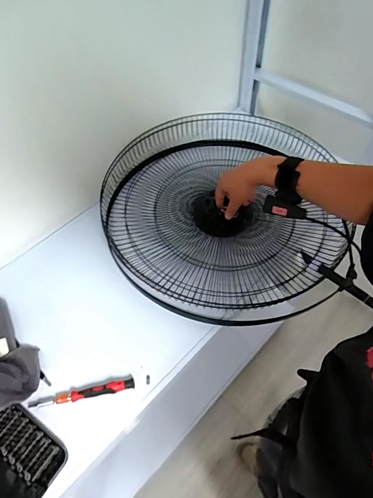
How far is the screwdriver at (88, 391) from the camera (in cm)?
50.4
